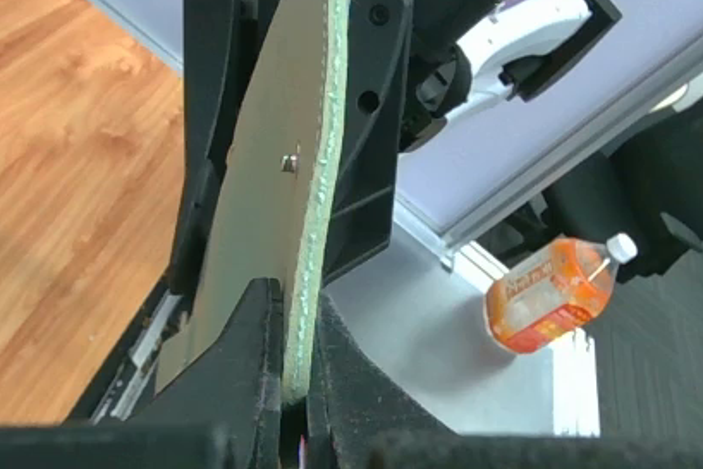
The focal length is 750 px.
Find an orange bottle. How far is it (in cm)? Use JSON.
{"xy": [547, 298], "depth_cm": 89.0}
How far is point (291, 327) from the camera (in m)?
0.114
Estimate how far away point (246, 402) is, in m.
0.085
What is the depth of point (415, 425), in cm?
7.8
